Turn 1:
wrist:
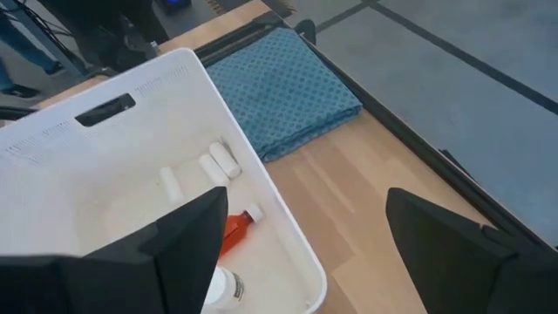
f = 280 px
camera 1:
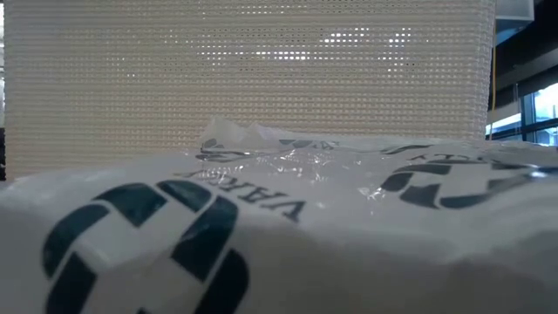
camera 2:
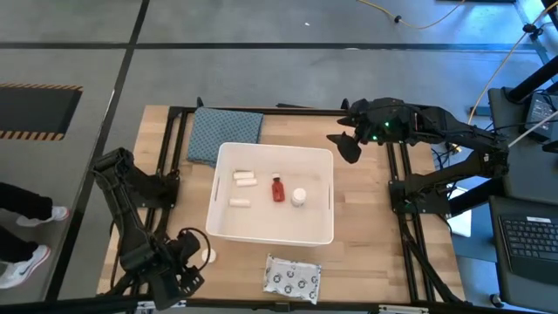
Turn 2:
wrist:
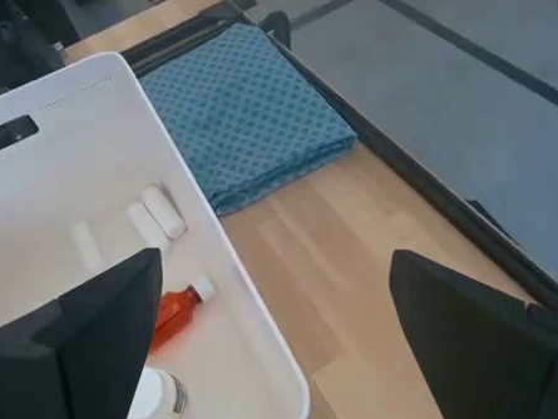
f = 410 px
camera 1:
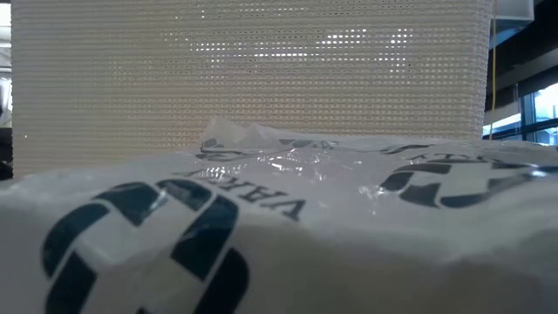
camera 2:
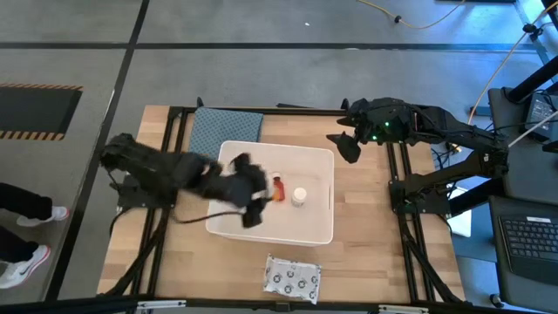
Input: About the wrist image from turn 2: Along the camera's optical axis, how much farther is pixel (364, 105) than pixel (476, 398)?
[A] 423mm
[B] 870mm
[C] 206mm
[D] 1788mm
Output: D
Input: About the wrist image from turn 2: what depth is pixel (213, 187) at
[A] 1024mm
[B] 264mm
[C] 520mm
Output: C
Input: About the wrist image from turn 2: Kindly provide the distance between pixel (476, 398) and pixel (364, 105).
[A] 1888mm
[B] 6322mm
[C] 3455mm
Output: A
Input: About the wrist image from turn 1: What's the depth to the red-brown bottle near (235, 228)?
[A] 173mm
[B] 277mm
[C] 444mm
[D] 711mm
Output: C
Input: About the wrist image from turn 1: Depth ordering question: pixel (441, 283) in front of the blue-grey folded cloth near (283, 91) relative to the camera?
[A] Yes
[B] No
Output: A
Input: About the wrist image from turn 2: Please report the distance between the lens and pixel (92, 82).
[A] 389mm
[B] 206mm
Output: A
